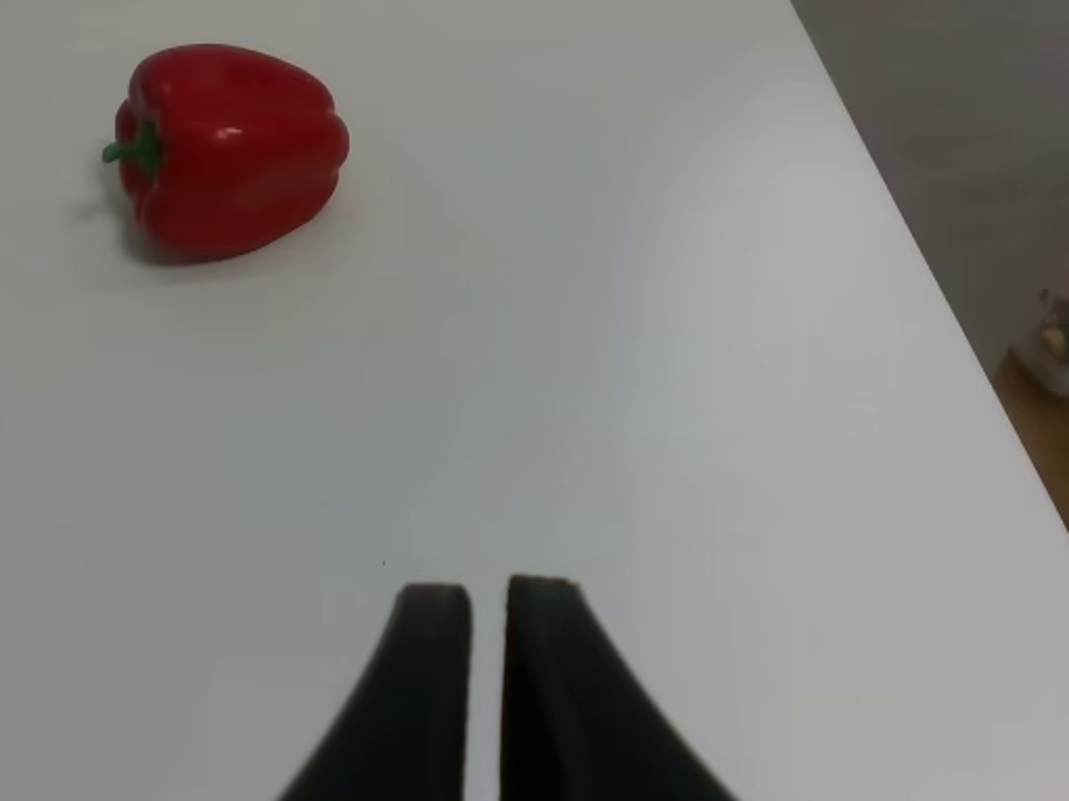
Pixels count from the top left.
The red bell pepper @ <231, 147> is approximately 9.1 centimetres in width.
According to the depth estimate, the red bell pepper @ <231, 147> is 48.3 centimetres from the camera.
